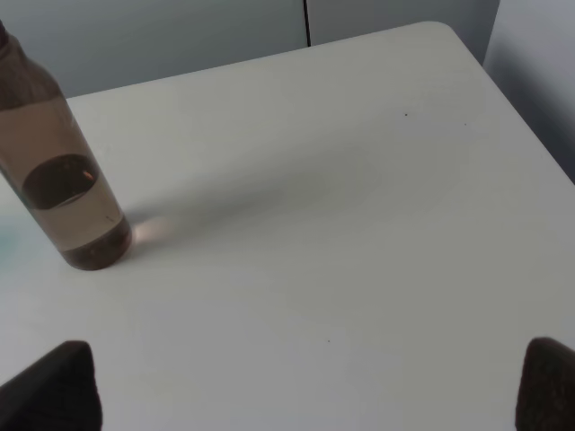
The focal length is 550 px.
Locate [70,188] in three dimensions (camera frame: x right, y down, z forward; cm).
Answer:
(-16.1, -2.1, 40.7)

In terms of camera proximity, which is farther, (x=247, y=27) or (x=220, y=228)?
(x=247, y=27)

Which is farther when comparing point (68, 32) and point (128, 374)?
point (68, 32)

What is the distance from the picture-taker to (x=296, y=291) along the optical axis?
41.8cm

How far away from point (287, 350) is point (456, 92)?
335mm

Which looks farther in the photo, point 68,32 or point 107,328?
point 68,32

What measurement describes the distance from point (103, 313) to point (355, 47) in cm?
41.2

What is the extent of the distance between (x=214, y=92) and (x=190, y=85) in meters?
0.034

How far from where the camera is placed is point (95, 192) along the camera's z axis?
0.428 meters

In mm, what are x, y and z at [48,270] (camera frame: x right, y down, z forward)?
(-207, 46, 474)

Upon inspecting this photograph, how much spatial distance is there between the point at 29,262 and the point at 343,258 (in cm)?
27.6

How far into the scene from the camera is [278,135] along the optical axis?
0.556 m

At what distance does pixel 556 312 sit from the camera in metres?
0.377

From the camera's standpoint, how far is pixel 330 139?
1.771 feet

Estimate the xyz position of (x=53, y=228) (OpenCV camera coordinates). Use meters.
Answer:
(-0.184, 0.009, 0.430)

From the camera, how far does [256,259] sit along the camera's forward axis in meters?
0.447

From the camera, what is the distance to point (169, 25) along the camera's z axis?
2.317ft

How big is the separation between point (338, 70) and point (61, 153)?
13.28 inches

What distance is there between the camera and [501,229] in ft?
1.419

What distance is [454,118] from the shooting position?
21.18 inches

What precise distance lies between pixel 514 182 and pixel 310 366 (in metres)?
0.238
